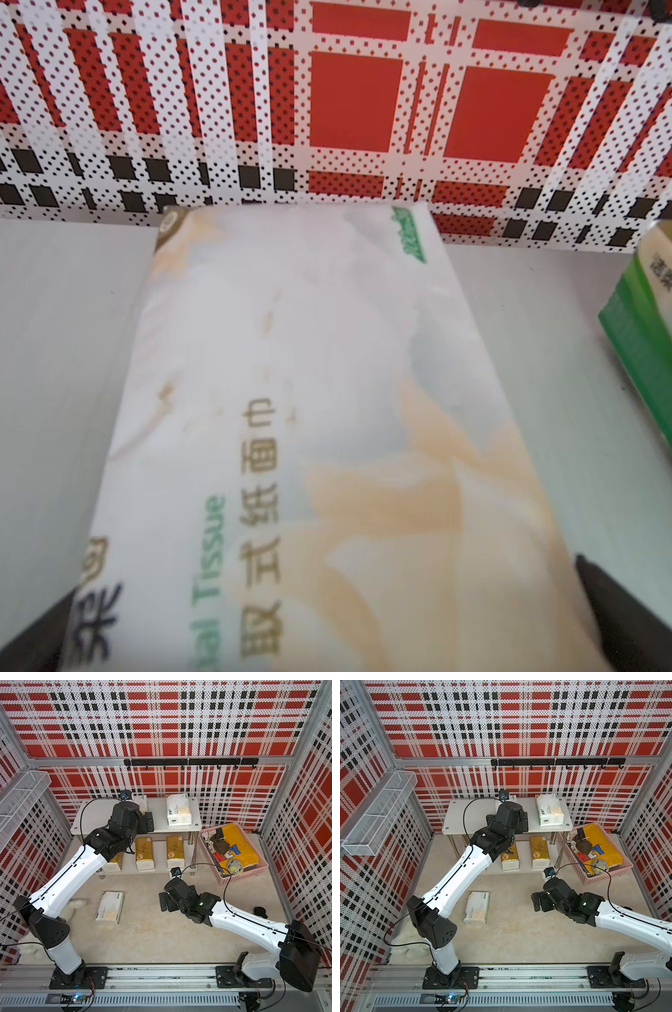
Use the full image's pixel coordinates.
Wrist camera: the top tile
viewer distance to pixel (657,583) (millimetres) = 131
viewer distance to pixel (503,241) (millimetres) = 460
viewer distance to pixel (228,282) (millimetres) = 117
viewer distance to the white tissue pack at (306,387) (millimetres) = 93
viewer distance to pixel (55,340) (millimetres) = 172
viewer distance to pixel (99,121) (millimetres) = 368
